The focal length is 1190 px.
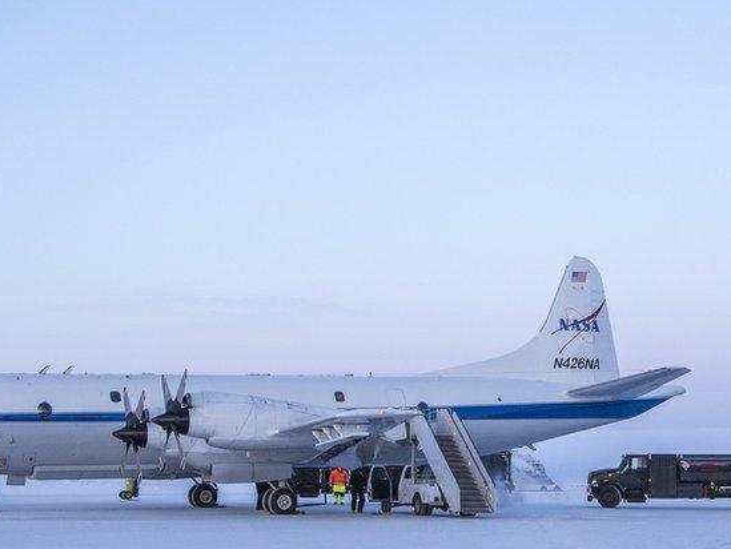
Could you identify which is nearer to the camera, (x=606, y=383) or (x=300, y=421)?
(x=300, y=421)

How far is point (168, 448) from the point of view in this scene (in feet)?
115

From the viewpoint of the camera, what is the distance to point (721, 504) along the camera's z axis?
48624 millimetres

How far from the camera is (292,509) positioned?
3542cm

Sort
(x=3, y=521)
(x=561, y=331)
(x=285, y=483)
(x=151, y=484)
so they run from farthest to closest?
(x=151, y=484), (x=561, y=331), (x=285, y=483), (x=3, y=521)

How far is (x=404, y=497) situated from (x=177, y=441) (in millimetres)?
7131

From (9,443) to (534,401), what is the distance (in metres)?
17.4

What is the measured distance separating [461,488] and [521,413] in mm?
7397

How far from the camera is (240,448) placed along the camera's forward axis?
1314 inches

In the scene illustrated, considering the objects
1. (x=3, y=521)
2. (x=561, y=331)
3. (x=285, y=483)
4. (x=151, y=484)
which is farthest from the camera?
(x=151, y=484)

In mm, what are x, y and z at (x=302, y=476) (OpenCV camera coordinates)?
(-2085, 6717, 39525)

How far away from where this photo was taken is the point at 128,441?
34193 mm

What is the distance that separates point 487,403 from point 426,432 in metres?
7.37

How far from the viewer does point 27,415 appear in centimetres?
3568

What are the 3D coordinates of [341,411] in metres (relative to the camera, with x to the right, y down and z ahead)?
(-0.74, 4.18, 36.41)

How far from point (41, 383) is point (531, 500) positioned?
867 inches

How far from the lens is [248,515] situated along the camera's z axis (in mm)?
35146

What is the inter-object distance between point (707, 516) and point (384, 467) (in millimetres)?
10093

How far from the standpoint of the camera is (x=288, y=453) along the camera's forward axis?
34209 millimetres

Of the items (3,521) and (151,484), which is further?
(151,484)

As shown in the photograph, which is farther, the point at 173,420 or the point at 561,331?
the point at 561,331

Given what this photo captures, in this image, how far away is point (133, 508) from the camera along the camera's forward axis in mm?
39213

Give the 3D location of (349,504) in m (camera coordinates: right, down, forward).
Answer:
(-0.60, 8.55, 44.17)
